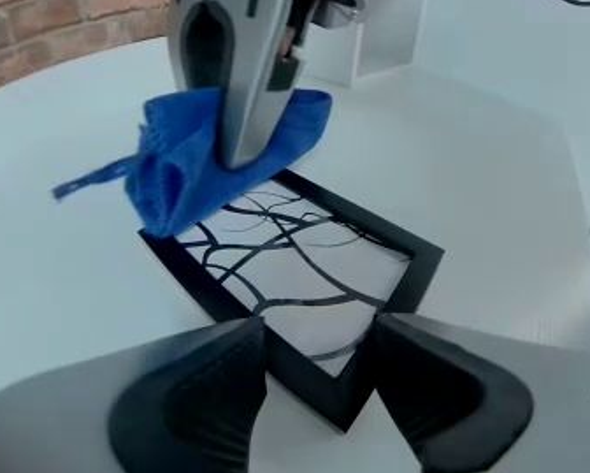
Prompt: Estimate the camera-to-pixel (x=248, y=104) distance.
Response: 11.9 centimetres.

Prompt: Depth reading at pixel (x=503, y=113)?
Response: 33.1 centimetres.

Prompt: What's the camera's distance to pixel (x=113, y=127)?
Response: 26.6 centimetres.

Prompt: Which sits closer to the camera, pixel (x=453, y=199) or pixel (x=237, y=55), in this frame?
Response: Pixel (x=237, y=55).

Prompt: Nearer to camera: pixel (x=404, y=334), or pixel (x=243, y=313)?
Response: Pixel (x=404, y=334).

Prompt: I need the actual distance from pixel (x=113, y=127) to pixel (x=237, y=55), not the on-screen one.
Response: 25.3 centimetres.

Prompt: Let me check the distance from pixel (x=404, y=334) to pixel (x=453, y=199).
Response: 13.7 centimetres.

